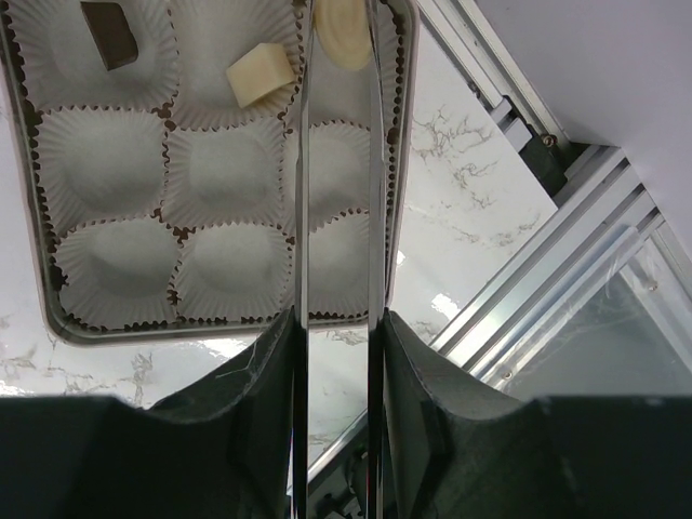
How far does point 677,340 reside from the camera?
16.29 inches

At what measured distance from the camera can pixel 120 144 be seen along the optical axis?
0.22 m

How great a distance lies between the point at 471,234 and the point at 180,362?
227 millimetres

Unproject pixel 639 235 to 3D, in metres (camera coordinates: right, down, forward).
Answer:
(0.251, -0.021, 0.355)

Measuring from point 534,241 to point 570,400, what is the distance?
12.84 inches

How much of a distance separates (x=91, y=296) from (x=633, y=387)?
0.48 m

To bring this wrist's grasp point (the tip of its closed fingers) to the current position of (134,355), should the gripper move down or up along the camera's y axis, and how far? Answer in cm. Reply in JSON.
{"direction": "down", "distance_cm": 4.2}

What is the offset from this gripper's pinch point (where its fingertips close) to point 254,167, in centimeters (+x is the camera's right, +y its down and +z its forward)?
(-4.9, -7.4, 9.2)

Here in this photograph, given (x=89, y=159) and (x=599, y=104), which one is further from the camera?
(x=599, y=104)

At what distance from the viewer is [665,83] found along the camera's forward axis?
0.790 feet

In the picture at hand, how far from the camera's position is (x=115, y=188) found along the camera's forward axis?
0.23 metres

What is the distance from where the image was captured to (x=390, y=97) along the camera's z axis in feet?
0.77

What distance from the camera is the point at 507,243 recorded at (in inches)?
12.81

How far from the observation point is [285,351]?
11.0cm

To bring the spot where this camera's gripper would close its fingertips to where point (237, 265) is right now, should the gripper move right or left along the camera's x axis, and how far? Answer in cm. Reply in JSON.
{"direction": "left", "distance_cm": 6.0}

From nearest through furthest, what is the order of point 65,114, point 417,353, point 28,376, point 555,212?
point 417,353, point 65,114, point 28,376, point 555,212

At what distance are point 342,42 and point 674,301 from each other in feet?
1.32

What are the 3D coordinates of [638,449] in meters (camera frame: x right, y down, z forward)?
(0.022, 0.014, 0.031)

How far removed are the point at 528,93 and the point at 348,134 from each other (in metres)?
0.19

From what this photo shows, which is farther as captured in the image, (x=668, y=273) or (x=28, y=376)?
(x=668, y=273)

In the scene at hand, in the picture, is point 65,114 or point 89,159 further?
point 89,159

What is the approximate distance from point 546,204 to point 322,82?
0.20 m

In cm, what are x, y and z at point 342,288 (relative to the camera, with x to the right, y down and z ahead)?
(-0.1, 1.8, 27.7)

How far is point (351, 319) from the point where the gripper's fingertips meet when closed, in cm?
11.0

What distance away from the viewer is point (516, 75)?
0.33m

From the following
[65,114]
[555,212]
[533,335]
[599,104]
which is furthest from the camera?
[533,335]

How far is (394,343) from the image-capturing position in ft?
0.37
